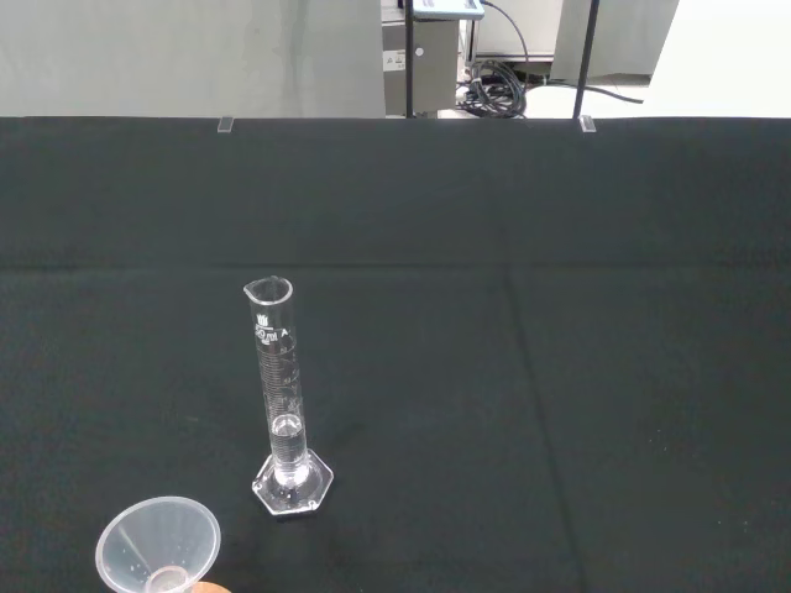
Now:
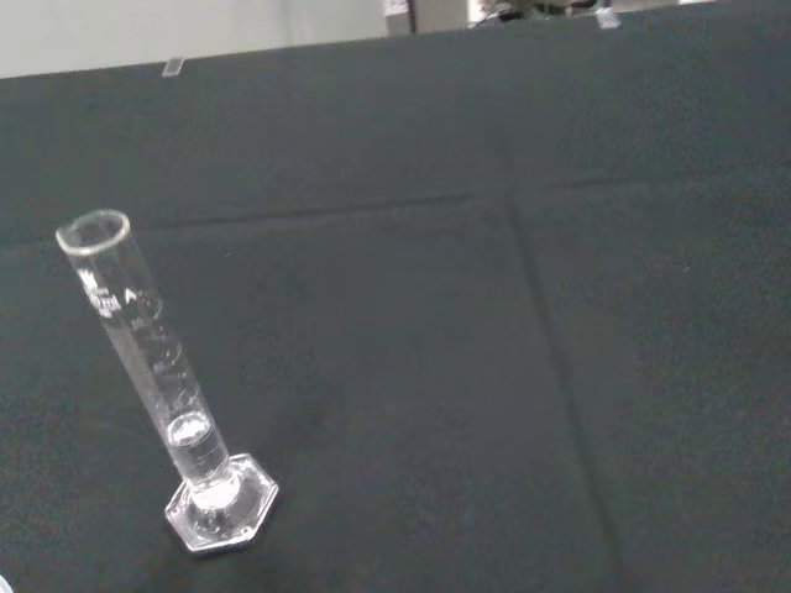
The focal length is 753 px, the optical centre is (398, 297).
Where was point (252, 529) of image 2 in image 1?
[316, 502]
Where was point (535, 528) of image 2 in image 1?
[519, 516]
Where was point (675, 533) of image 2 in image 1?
[615, 525]
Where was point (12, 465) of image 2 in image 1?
[128, 444]
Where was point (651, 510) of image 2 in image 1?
[600, 510]
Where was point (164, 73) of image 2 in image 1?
[219, 129]
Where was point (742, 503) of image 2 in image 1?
[661, 509]
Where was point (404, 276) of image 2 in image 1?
[424, 323]
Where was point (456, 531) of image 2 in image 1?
[463, 514]
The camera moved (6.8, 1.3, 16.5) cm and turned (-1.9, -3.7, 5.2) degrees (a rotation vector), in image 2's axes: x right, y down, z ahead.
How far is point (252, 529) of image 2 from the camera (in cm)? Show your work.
In image 1: (316, 502)
Lens distortion: small
With the camera's turn undone = (316, 502) rotated by (1.9, 3.7, -5.2) degrees = (383, 479)
Parallax in x = 383 - 252 = 131 px
Pixels from centre = 383 - 398 = -15 px
Depth = (focal length * move right - pixels from centre * move ahead) / parallax = (753 * 6.8 - (-15) * 16.5) / 131 = (5120.4 - (-247.5)) / 131 = 5367.9 / 131 = 41.0 cm
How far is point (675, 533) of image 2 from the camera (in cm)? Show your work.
In image 1: (615, 525)
Lens distortion: small
With the camera's turn undone = (615, 525) rotated by (1.9, 3.7, -5.2) degrees = (686, 480)
Parallax in y = 480 - 533 = -53 px
Pixels from centre = 480 - 297 = 183 px
Depth = (focal length * move down - pixels from centre * move ahead) / parallax = (753 * 1.3 - 183 * 16.5) / (-53) = (978.9 - 3019.5) / (-53) = -2040.6 / (-53) = 38.5 cm
